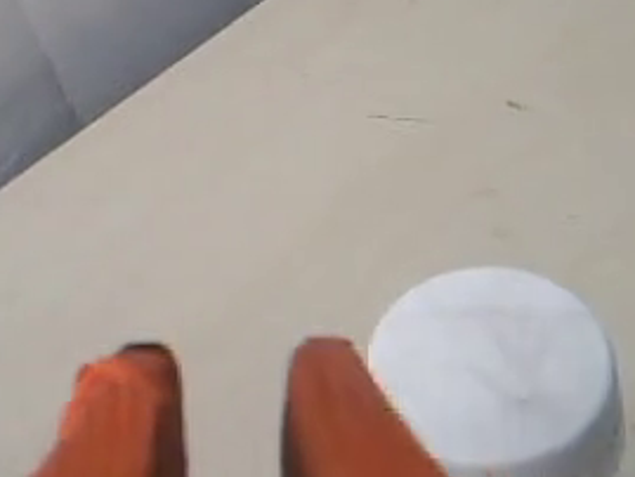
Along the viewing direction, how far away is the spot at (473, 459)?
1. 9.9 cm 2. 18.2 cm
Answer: 2. 18.2 cm
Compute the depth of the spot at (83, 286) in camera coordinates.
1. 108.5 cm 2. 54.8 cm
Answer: 2. 54.8 cm
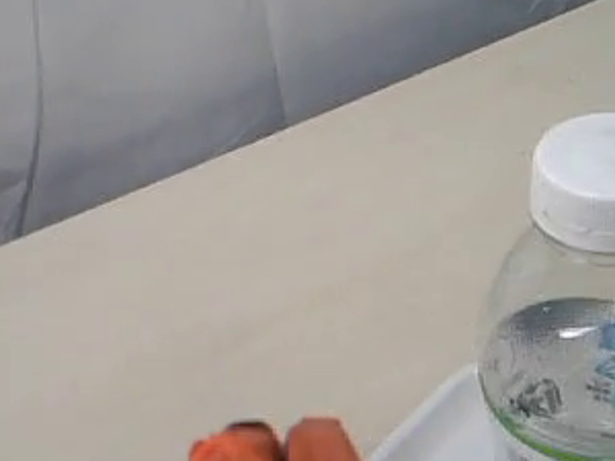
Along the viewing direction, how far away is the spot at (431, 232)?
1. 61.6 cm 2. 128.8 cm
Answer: 1. 61.6 cm
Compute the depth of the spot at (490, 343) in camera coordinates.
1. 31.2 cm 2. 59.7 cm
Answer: 1. 31.2 cm
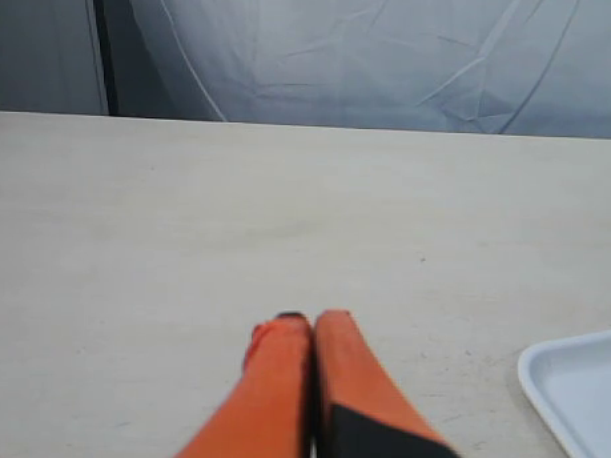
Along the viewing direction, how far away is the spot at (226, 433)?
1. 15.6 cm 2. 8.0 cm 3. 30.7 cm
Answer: 2. 8.0 cm
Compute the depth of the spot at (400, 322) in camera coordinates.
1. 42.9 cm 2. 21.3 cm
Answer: 1. 42.9 cm
